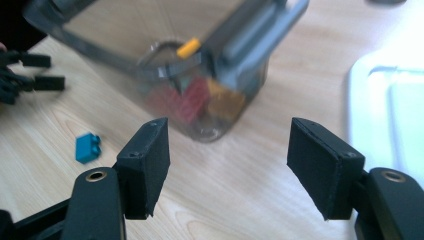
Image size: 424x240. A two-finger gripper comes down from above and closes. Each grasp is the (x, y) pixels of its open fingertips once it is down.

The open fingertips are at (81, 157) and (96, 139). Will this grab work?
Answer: No

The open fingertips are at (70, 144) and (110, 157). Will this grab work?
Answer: Yes

